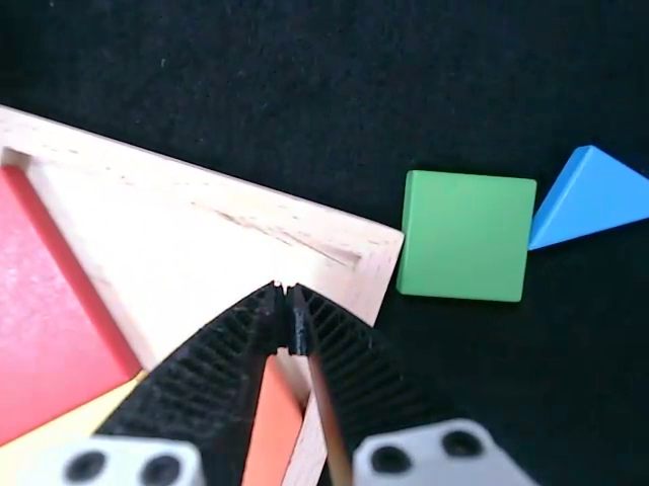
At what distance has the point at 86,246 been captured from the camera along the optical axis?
5.33 inches

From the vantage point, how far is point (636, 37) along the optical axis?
13.5 centimetres

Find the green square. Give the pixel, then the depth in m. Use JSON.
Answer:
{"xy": [465, 236], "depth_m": 0.131}

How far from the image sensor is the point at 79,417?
13.5cm

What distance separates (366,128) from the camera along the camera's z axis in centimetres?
13.6

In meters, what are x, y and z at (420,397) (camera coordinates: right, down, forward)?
(0.020, 0.032, 0.090)

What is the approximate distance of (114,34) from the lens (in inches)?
5.12

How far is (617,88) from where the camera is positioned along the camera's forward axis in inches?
5.39

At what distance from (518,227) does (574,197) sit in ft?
0.06

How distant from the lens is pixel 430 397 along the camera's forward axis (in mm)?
90

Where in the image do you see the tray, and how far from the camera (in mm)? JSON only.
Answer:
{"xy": [204, 191], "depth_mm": 128}

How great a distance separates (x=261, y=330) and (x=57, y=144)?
0.08 m

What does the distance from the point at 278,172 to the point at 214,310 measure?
0.150 feet

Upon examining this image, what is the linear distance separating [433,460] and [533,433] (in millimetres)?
94

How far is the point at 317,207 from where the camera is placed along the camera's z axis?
130 mm

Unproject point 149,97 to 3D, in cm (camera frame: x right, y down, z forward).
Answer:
(-4.8, -3.9, 13.2)
